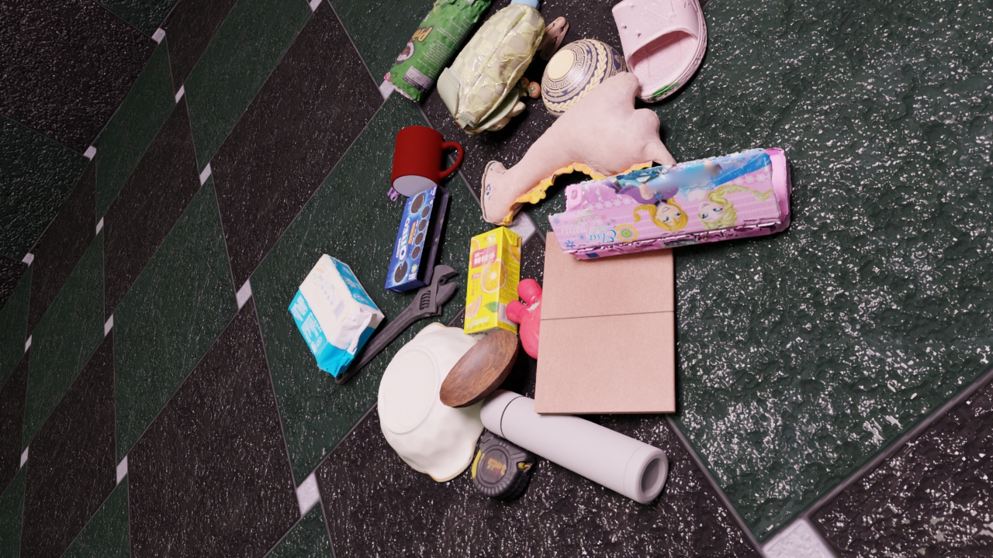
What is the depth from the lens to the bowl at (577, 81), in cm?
89.3
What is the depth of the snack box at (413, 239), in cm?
102.4
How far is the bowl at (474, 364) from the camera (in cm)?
81.3
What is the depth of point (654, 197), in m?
0.657
